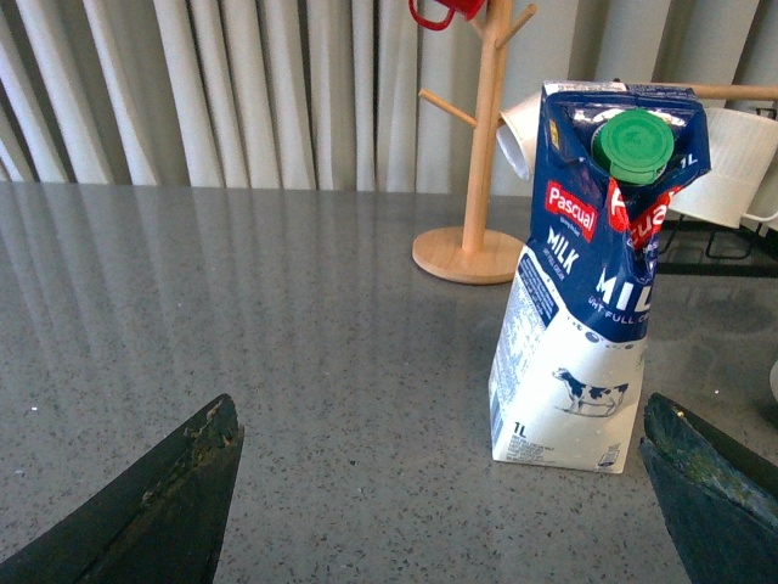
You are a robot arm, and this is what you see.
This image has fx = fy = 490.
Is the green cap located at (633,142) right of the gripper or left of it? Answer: right
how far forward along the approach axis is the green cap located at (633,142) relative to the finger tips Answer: about 0.128 metres
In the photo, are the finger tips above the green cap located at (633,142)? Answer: no
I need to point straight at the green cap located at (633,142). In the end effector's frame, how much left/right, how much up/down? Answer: 0.093 metres right and 0.026 metres up
